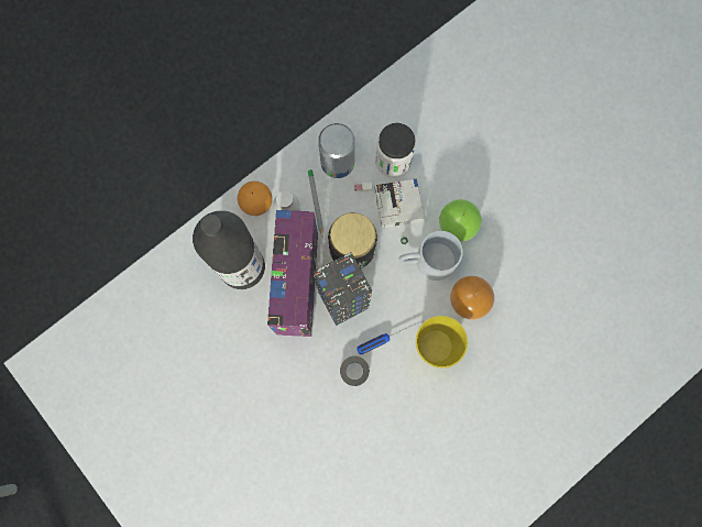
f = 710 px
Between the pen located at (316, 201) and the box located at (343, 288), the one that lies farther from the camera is the pen.
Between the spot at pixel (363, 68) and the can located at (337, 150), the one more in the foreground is the can located at (337, 150).
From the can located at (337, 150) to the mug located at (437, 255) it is 0.3 meters.
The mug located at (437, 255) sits 1.4 meters from the camera.
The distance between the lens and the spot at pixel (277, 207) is 1.3 meters.
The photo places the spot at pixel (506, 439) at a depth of 1.3 meters.
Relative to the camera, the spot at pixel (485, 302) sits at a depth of 1.3 meters.
